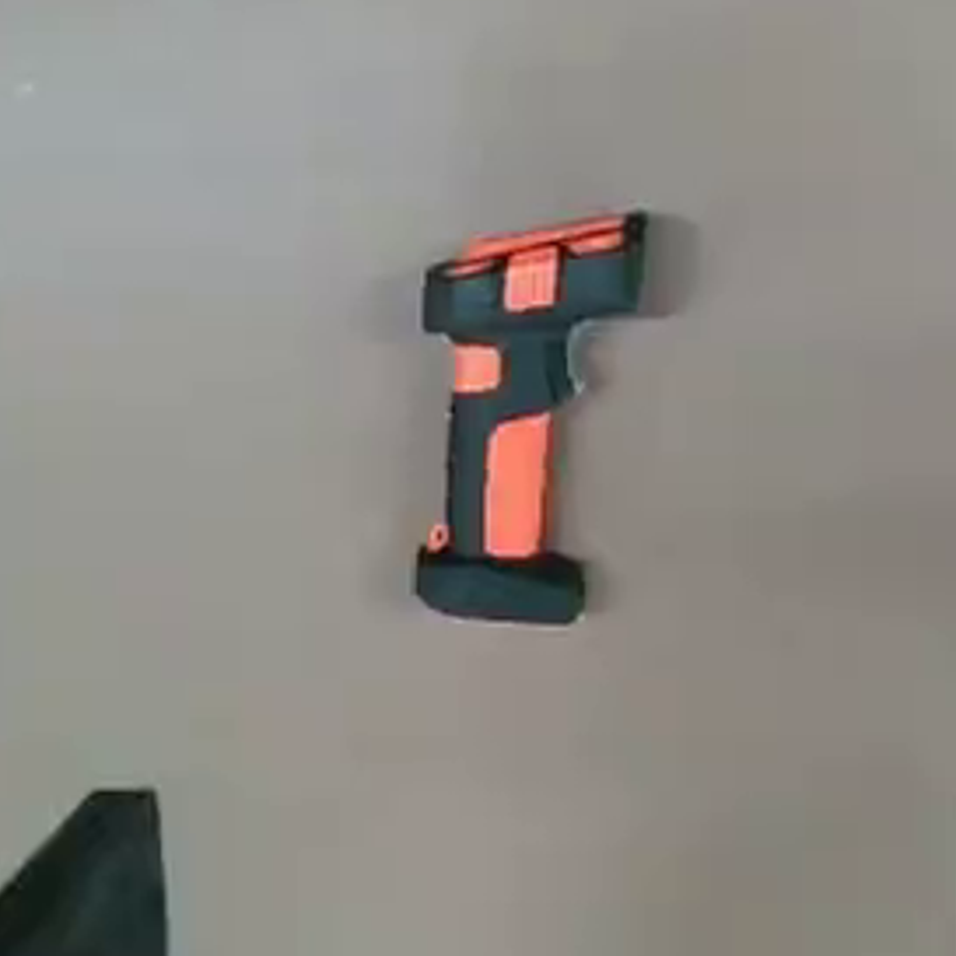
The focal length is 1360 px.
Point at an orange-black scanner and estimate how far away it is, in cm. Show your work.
Position in the image: (516, 414)
Edge pixels: (512, 619), (538, 232)
Span in the image = sqrt((538 - 512)^2 + (619 - 232)^2) = 388 px
Physical span ≈ 18.3 cm
Depth = focal length * physical span / span in the image = 1360 * 18.3 / 388 = 64.1 cm
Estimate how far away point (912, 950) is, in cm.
68.3
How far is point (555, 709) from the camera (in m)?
0.669
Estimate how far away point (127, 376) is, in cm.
64.9
